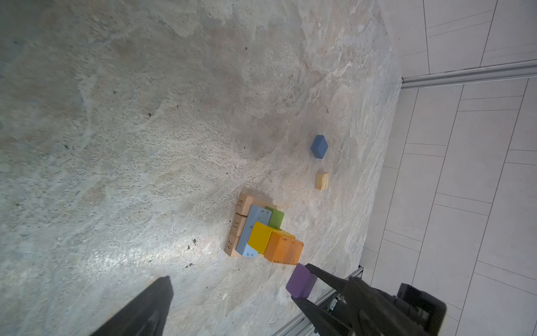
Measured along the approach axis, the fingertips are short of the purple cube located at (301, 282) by 0.068 m.
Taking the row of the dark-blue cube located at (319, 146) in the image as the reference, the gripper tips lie below it.
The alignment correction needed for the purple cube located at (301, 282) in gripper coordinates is 0.046 m to the right and 0.091 m down.
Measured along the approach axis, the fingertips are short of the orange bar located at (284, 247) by 0.097 m.
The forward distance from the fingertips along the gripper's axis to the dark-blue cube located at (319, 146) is 0.271 m.
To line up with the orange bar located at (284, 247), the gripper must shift right.
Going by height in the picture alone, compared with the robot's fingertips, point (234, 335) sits lower.
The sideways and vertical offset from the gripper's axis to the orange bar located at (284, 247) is 0.031 m to the right and 0.073 m down.
